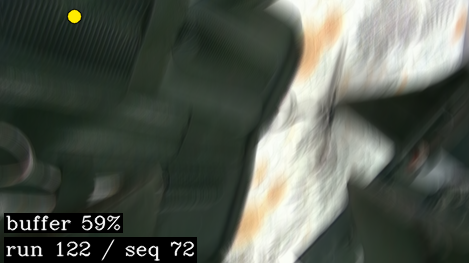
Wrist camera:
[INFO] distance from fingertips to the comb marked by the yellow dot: 11.7 cm
